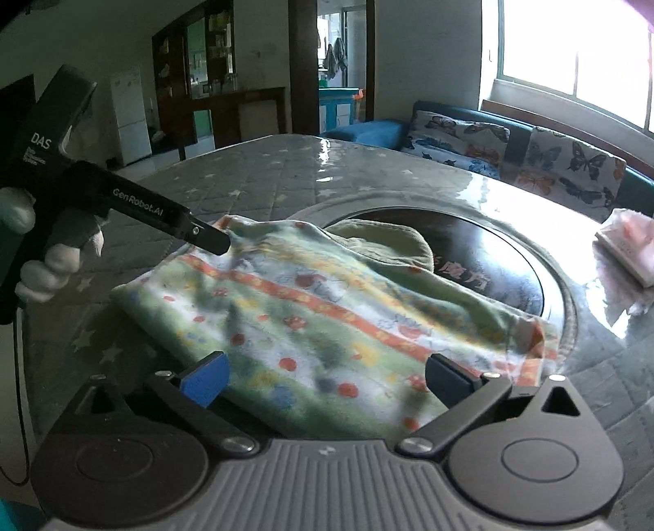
Depth reading at pixel column 181, row 215?
Options: 6.9 inches | 3.3 inches
6.9 inches
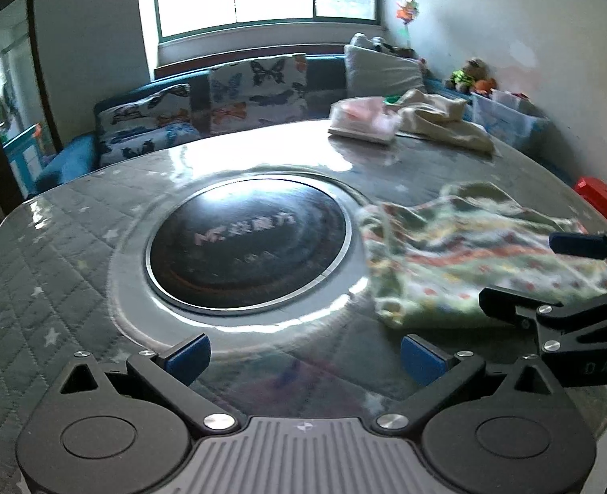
Depth reading at pixel column 360, row 28?
Options: 52.7 inches | 31.4 inches | 88.4 inches | 148.5 inches
88.4 inches
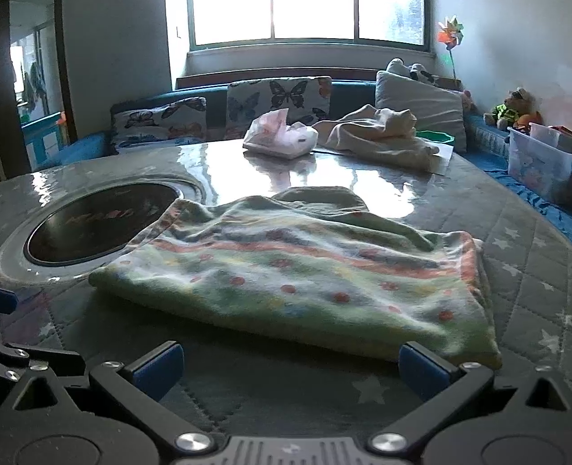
Depth reading at pixel column 461, row 327?
Options: 13.3 inches | 7.0 inches | 25.2 inches
7.0 inches
